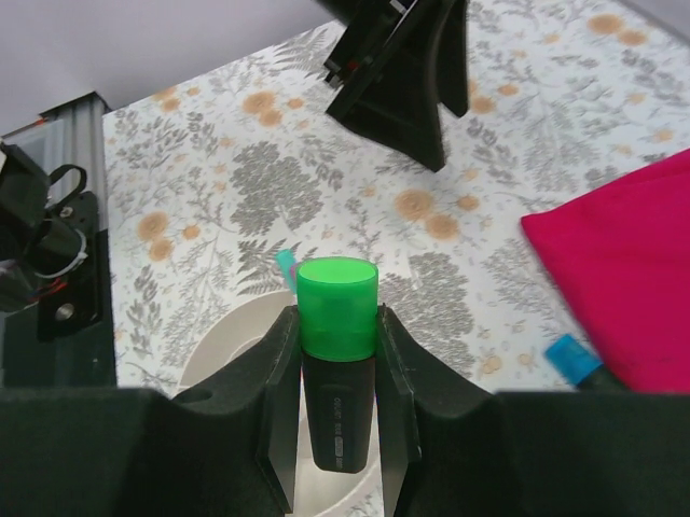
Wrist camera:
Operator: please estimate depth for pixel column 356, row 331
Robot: 5.0 in
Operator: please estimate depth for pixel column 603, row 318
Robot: 12.9 in
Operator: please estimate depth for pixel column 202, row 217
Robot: 19.2 in
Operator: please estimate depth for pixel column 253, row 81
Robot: 23.6 in
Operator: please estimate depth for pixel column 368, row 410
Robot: 5.6 in
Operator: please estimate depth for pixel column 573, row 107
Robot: 18.3 in
